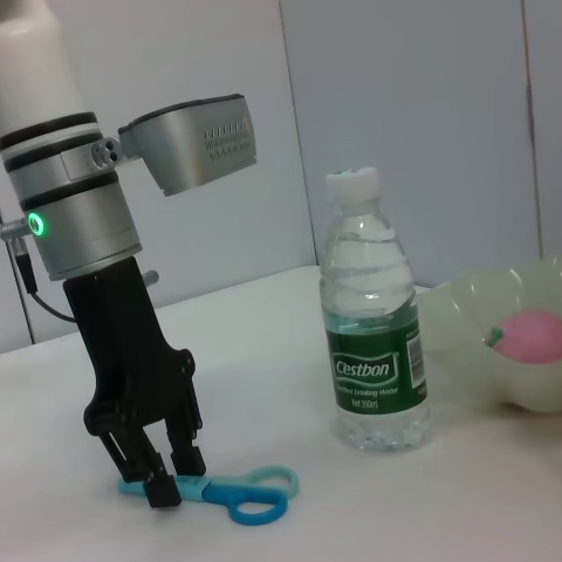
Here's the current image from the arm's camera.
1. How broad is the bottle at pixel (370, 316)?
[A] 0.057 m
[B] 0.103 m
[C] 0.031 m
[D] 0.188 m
[A] 0.057 m
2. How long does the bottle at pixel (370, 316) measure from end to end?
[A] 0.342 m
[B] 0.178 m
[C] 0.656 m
[B] 0.178 m
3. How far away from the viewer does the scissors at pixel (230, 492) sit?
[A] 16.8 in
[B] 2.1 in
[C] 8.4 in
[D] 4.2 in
[A] 16.8 in
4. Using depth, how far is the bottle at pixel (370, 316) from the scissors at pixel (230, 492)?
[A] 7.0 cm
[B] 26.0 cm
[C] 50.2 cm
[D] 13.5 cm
[D] 13.5 cm
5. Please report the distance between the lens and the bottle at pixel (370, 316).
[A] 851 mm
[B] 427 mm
[B] 427 mm
